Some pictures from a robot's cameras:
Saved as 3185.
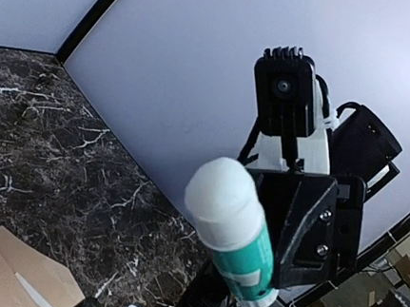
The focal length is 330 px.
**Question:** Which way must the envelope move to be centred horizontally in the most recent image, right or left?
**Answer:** right

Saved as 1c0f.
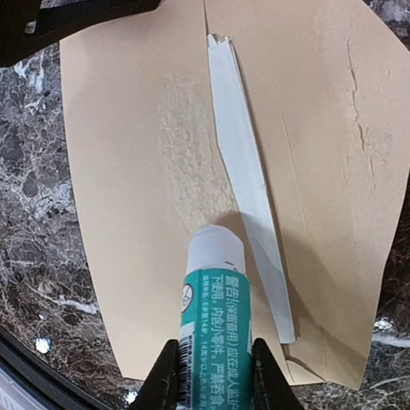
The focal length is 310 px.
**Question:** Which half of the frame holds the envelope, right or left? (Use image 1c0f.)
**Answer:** left

